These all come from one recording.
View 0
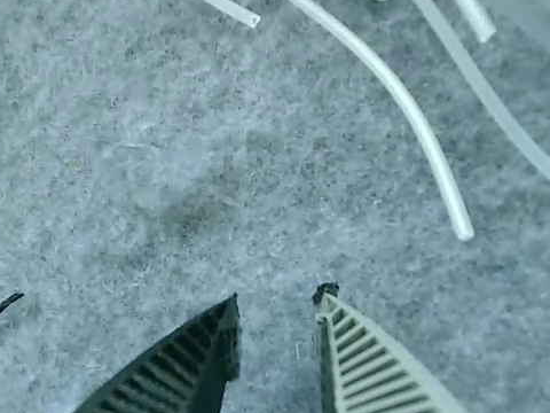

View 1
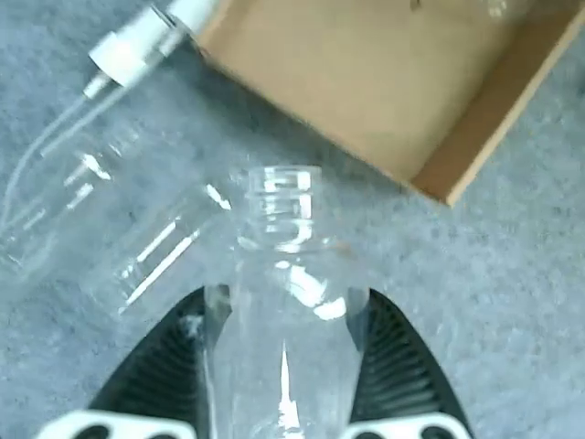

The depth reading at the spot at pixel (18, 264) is 0.24 m.
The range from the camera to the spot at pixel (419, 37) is 0.23 m.
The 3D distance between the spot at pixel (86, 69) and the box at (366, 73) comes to 0.15 m.
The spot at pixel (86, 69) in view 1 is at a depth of 0.22 m.
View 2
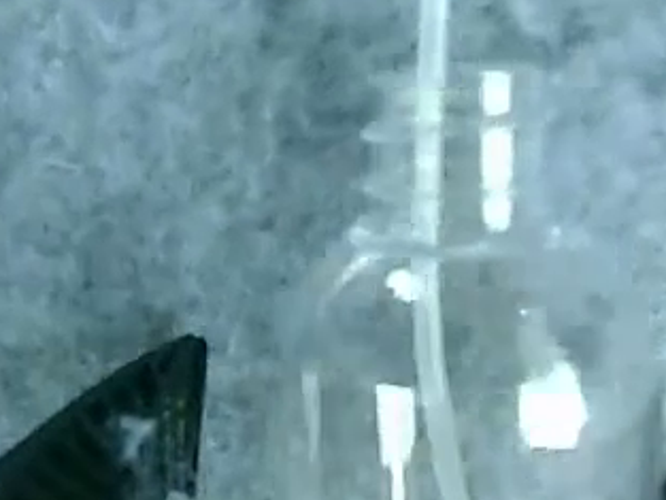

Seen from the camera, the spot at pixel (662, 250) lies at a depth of 0.12 m.
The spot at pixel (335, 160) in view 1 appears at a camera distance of 0.25 m.
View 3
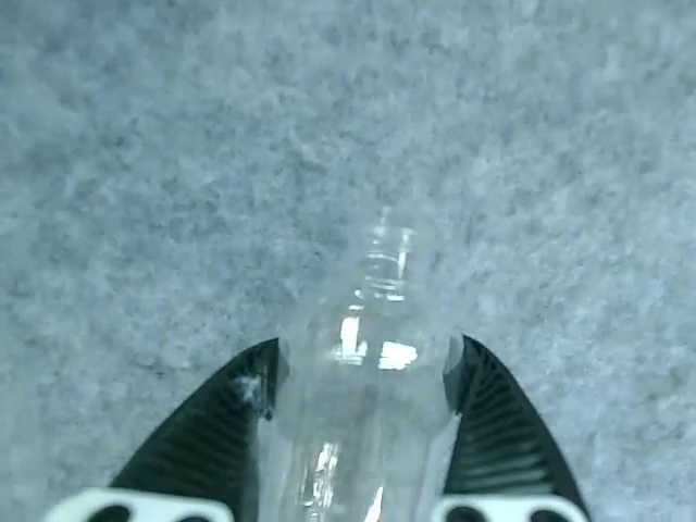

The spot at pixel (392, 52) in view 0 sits 0.13 m from the camera.
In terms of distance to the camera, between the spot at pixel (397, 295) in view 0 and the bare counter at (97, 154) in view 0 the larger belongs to the bare counter at (97, 154) in view 0.
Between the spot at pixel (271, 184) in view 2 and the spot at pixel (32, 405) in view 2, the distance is 0.04 m.
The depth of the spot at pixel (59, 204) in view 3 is 0.13 m.
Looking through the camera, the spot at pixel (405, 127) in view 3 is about 0.12 m away.
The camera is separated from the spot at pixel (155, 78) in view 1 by 0.23 m.
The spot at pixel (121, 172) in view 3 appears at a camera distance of 0.12 m.
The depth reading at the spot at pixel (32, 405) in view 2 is 0.12 m.
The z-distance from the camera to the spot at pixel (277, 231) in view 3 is 0.13 m.
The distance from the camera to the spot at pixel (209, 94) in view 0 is 0.14 m.
